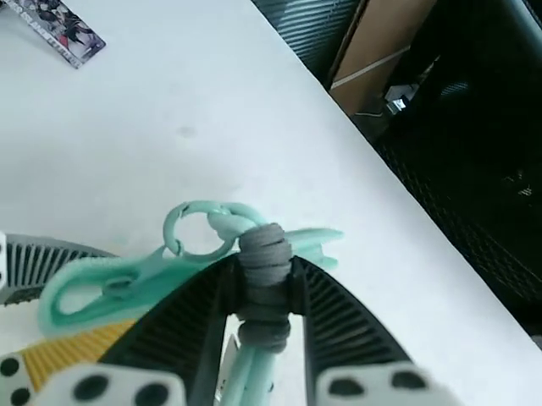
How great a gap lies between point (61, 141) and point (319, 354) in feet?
1.199

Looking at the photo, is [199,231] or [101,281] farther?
[199,231]

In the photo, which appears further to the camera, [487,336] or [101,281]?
[487,336]

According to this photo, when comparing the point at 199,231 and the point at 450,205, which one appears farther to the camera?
the point at 450,205

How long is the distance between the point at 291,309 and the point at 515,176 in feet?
1.592

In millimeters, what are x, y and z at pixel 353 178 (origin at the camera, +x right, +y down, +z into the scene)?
(91, -31, 462)

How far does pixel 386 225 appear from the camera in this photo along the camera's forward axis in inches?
17.48

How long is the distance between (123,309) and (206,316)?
0.069 meters

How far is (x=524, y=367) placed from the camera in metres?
0.411

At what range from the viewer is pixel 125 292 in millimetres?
153

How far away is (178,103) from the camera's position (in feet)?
1.408

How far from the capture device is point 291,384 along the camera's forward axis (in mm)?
329

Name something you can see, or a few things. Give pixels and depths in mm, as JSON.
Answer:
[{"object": "small printed card", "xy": [59, 29], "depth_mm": 414}]

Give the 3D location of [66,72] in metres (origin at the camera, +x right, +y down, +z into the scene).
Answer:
(-0.222, -0.137, 0.400)

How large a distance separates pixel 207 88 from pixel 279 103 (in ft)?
0.296

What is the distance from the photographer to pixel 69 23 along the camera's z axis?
42.3cm

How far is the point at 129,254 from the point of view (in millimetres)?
336

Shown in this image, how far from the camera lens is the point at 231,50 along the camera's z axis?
49.5 cm
